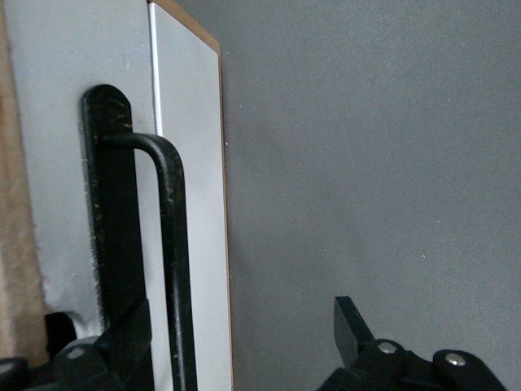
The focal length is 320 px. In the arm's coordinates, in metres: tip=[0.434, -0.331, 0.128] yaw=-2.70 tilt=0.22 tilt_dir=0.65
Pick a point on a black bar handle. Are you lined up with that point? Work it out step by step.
Black bar handle: pixel (171, 244)
Where the gripper would land: (283, 245)
Gap right in the image ≈ -0.022 m
Gap up in the image ≈ 0.047 m
Image right, in the arm's axes = (cos(yaw), sin(yaw)) = (cos(-2.70), sin(-2.70)) = (-0.904, -0.427)
Image up, in the arm's axes = (-sin(yaw), cos(yaw)) = (0.427, -0.904)
Move = gap right × image right + gap up × image up = -0.022 × (-0.904, -0.427) + 0.047 × (0.427, -0.904) = (0.040, -0.033) m
New position = tip + move = (0.434, -0.331) + (0.040, -0.033) = (0.474, -0.364) m
Length of the move = √(0.040² + (-0.033)²) = 0.052 m
Lined up (within 0.02 m)? 0.052 ≥ 0.02, so no
